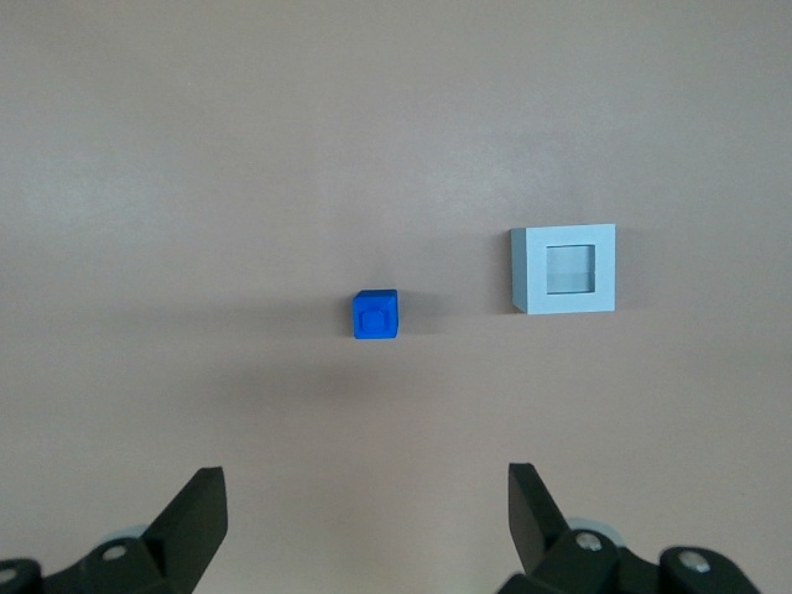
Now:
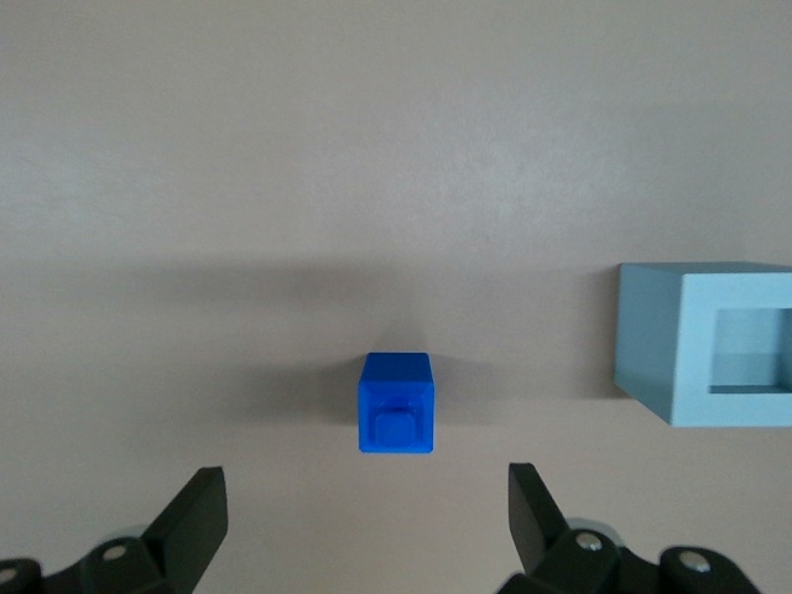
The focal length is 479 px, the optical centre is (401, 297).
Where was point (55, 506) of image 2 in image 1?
[169, 395]
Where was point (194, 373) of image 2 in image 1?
[254, 307]
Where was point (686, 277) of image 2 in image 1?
[527, 230]
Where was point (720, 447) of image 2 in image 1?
[583, 343]
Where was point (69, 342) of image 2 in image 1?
[178, 290]
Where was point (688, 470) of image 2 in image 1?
[564, 359]
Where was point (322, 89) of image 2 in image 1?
[326, 133]
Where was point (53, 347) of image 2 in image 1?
[169, 294]
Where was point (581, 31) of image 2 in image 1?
[477, 92]
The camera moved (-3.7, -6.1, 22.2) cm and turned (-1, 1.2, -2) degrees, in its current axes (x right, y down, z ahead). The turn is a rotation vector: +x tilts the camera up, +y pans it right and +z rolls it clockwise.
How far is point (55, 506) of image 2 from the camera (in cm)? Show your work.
Match in image 1: (169, 395)
Lens distortion: small
Without the rotation = (169, 395) rotated by (1, -1.2, 2) degrees = (154, 379)
Parallax in y = 379 − 506 = -127 px
Pixels from centre = 379 − 297 = 82 px
Depth = (focal length × move down − pixels from centre × move ahead) ÷ parallax = (479 × (-6.1) − 82 × 22.2) ÷ (-127) = (-2921.9 − 1820.4) ÷ (-127) = -4742.3 ÷ (-127) = 37.3 cm
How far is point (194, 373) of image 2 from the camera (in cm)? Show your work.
Match in image 1: (254, 307)
Lens distortion: small
Without the rotation = (254, 307) rotated by (1, -1.2, 2) degrees = (243, 293)
Parallax in y = 293 − 373 = -80 px
Pixels from centre = 293 − 297 = -4 px
Depth = (focal length × move down − pixels from centre × move ahead) ÷ parallax = (479 × (-6.1) − (-4) × 22.2) ÷ (-80) = (-2921.9 − (-88.8)) ÷ (-80) = -2833.1 ÷ (-80) = 35.4 cm
